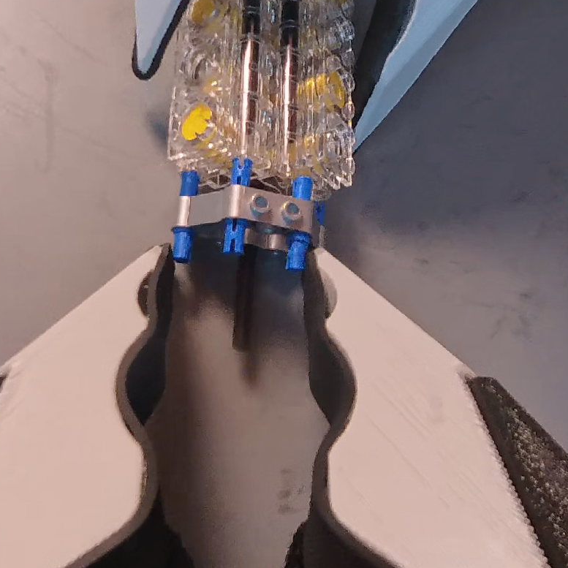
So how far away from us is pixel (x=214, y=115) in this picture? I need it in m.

0.146 metres.

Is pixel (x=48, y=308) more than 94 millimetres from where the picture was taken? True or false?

True.

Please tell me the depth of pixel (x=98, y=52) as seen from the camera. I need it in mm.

165 millimetres.

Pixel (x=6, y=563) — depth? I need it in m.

0.063 metres.

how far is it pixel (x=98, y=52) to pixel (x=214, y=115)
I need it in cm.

4.6 centimetres.

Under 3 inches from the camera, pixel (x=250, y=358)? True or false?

False.

